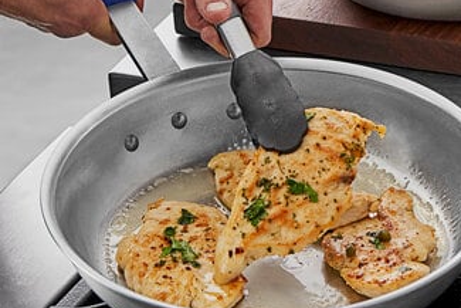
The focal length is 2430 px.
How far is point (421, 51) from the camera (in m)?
1.777
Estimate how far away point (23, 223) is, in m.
1.593
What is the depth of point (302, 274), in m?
1.512
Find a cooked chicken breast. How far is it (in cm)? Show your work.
Location: (294, 192)
Opposite edges: (216, 280), (363, 118)
Size in the image = √((363 - 216)² + (280 - 118)²) = 219 px
Physical size ≈ 13.5 cm
Depth = focal length × physical size / size in the image = 2430 × 13.5 / 219 = 149.8 cm
